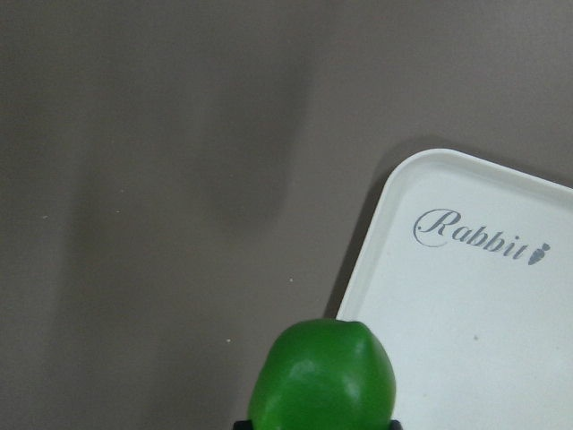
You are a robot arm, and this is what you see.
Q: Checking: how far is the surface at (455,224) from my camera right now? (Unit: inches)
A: approximately 10.6 inches
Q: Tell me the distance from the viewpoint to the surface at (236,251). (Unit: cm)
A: approximately 28.3 centimeters
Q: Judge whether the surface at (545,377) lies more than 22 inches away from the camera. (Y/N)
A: N
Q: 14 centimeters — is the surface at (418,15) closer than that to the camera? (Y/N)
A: N
